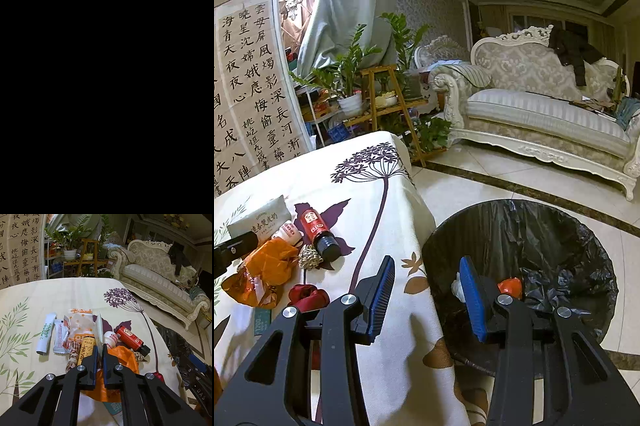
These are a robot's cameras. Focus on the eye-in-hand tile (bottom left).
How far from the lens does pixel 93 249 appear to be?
96.0cm

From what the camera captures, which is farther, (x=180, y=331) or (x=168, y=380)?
(x=180, y=331)

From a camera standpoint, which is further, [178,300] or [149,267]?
[149,267]

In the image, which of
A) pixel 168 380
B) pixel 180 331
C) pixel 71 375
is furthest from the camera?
pixel 180 331

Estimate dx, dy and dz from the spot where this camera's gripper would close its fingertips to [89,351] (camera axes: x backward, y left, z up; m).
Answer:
(-0.002, 0.013, -0.003)

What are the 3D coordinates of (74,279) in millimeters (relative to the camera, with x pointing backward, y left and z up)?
(-332, 113, 150)

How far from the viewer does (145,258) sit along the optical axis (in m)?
1.605

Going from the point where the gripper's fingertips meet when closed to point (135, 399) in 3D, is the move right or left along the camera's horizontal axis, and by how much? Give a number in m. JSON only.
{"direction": "right", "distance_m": 0.027}

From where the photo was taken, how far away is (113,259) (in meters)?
1.383

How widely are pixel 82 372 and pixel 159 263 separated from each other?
214.4 cm

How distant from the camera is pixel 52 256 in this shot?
0.929 m

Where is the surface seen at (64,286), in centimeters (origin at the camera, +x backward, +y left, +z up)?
(-28.8, 13.0, 11.0)

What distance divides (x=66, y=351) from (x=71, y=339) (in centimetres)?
2.2

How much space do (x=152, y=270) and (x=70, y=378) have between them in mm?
2106

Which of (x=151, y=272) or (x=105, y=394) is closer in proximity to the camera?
(x=105, y=394)

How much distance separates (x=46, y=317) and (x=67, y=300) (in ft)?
0.245

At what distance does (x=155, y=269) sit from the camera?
1.612m

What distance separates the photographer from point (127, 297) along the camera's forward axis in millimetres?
297

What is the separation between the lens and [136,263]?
1.709 meters

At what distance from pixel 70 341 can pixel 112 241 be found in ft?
11.271

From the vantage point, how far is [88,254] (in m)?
0.991

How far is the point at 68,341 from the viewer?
148 millimetres

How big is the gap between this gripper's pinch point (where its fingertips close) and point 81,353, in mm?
26

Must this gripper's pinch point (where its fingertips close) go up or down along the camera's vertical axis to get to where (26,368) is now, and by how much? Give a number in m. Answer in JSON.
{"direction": "down", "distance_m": 0.037}

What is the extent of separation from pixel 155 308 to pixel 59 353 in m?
1.663

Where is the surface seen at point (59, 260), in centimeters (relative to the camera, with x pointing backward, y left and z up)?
(-107.2, 60.8, 81.1)

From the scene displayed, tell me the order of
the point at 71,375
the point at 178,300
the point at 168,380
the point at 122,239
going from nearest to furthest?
the point at 71,375, the point at 168,380, the point at 178,300, the point at 122,239
